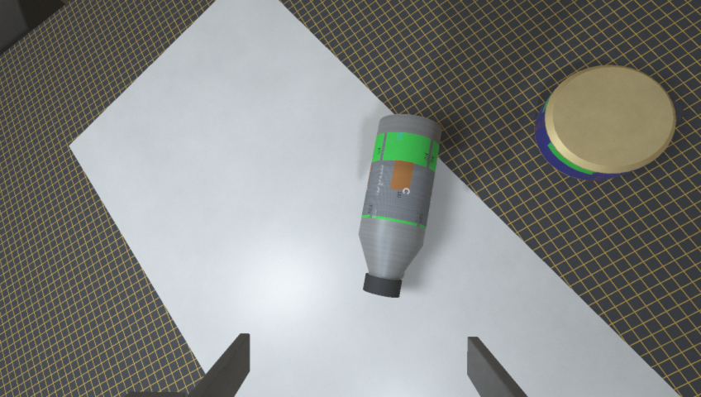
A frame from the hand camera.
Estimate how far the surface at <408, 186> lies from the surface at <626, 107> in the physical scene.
0.168 meters
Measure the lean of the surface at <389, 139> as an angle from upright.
65 deg
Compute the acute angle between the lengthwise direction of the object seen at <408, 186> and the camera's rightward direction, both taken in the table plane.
79 deg
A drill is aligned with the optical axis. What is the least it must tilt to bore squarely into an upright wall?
74 deg
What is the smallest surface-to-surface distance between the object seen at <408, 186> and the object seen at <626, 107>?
0.077 meters
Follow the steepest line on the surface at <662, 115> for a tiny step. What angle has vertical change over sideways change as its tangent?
0 deg
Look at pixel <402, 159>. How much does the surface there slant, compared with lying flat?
4 deg
